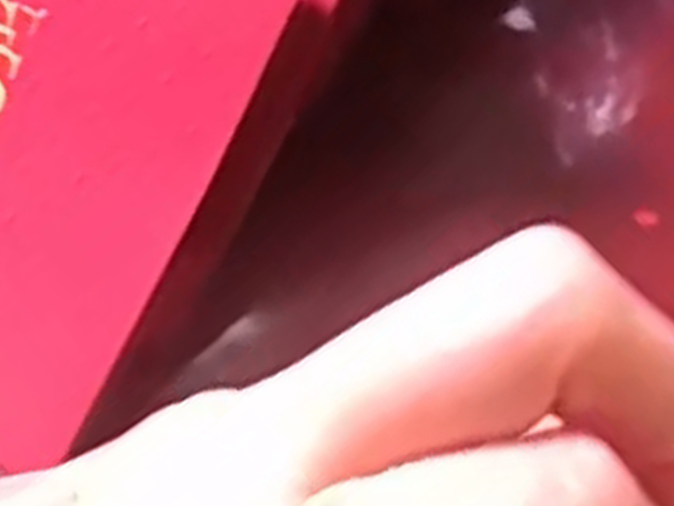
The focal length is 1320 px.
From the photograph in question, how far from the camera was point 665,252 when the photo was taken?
0.37 meters

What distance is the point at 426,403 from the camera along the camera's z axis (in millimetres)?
145

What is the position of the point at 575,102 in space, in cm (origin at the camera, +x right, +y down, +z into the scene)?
(7.8, -5.1, 47.0)

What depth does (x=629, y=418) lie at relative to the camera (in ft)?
0.51

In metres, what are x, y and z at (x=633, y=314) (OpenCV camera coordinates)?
(0.031, 0.007, 0.150)

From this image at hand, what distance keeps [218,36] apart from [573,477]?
185 millimetres

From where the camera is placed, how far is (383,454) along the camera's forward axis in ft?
0.48

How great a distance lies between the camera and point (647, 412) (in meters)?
0.15

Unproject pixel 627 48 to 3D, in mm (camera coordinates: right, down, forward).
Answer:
(94, -68, 462)

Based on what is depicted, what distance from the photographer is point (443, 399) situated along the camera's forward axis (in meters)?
0.15

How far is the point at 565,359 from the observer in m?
0.15

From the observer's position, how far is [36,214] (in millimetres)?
320

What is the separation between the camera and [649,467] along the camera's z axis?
15.9cm
